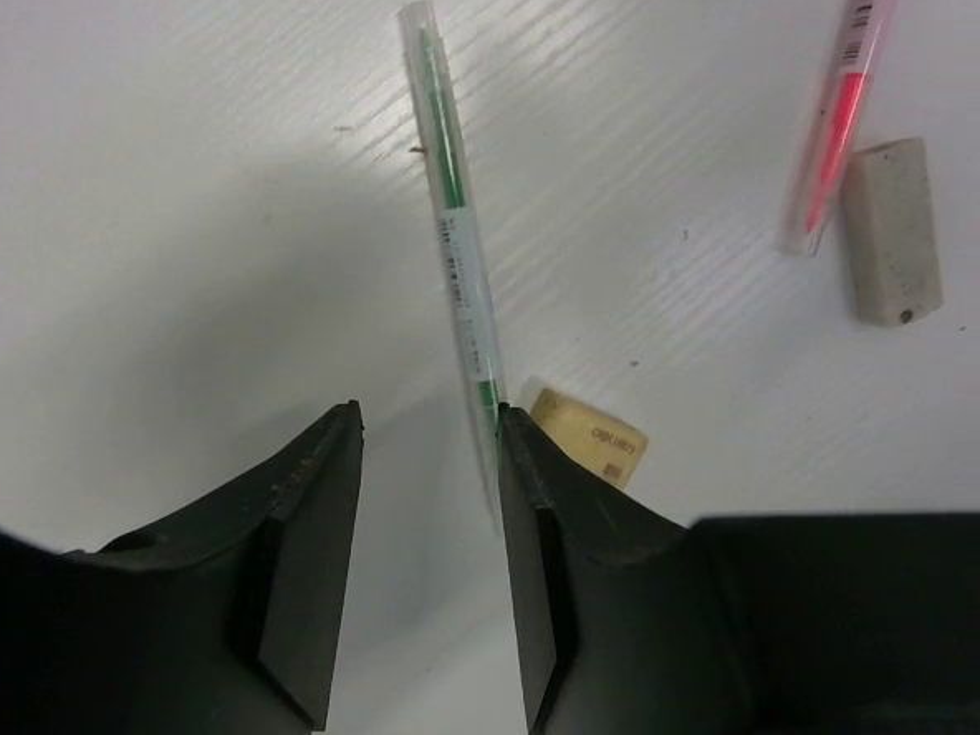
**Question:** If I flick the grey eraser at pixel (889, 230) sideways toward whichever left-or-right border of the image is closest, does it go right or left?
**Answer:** right

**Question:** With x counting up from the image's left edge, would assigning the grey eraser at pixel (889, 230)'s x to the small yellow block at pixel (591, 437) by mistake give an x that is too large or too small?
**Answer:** too large

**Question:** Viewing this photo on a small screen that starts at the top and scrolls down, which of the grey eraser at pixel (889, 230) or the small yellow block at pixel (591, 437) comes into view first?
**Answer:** the grey eraser

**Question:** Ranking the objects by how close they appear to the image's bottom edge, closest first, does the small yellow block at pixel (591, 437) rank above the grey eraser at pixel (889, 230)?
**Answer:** yes

